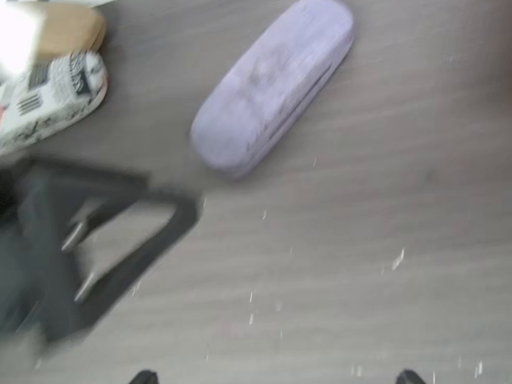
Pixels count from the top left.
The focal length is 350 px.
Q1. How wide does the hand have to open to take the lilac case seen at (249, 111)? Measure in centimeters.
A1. approx. 6.7 cm

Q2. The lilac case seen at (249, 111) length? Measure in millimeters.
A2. approx. 173 mm

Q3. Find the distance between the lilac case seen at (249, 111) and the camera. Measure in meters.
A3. approx. 0.283 m

